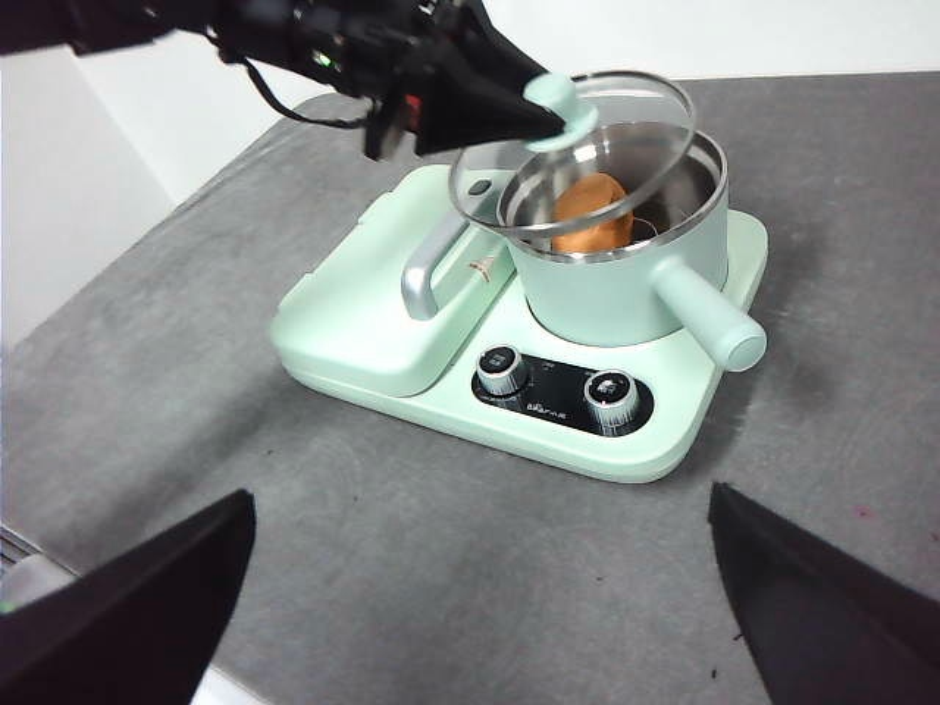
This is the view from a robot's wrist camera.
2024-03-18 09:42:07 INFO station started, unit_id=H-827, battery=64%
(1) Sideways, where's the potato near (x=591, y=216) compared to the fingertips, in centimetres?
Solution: 7.0 centimeters to the right
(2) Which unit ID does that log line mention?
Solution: H-827
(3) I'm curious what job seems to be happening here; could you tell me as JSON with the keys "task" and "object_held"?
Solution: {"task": "putting the lid on a pot or taking it off", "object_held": "glass lid"}
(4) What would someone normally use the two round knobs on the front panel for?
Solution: They are normally turned to adjust the appliance's settings, such as its heat.
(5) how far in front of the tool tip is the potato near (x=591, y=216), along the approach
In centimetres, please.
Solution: 32.5 centimeters
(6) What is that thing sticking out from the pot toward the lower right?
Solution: It is the pot's pale green handle.
